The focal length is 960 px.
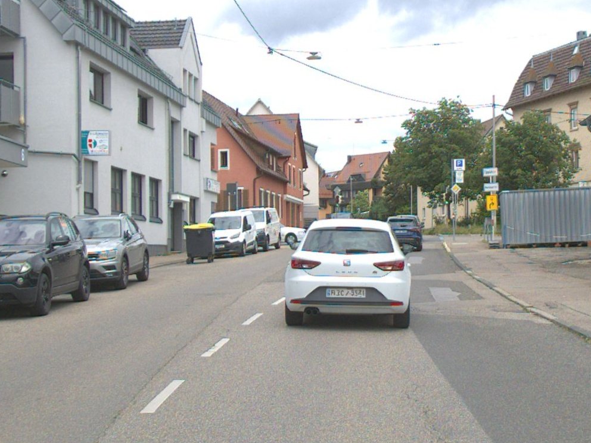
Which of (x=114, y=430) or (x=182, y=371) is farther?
(x=182, y=371)

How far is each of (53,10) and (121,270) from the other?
13.9 metres

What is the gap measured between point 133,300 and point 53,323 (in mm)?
3508

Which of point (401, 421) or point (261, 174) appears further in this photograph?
point (261, 174)

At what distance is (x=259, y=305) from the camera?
16432mm

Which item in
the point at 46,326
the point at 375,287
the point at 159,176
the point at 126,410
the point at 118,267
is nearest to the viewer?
the point at 126,410

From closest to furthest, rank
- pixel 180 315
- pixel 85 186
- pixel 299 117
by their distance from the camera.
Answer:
pixel 180 315 → pixel 85 186 → pixel 299 117

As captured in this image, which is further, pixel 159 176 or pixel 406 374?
pixel 159 176

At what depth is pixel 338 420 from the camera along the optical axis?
724 centimetres

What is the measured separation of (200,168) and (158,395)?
41003mm

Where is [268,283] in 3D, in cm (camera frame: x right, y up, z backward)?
(-61, -134, -2180)

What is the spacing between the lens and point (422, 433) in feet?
22.3

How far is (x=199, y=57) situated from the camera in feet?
161

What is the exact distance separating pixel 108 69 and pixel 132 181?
4654 mm

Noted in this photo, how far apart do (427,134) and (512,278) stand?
57.3m

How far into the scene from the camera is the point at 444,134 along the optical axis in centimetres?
7740

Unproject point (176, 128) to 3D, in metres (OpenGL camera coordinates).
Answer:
(-5.61, 4.17, -45.72)

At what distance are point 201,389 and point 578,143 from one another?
73717mm

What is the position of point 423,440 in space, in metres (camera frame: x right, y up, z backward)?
(0.89, -1.45, -6.63)

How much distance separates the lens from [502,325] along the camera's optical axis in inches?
537

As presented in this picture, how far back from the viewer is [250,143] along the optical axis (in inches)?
2655

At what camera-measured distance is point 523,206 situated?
37820 mm

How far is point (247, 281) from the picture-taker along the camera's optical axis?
22.8m
